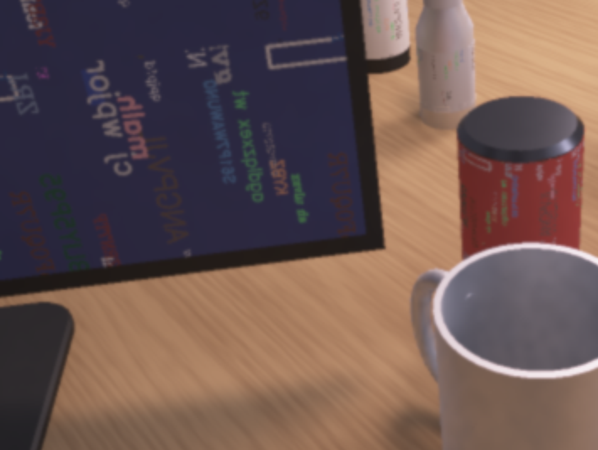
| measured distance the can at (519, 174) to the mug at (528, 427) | 140 mm. |
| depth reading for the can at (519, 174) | 440 mm. |
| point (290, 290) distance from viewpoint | 567 mm. |
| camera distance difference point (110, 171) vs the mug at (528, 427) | 75 mm. |
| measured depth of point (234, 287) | 578 mm. |
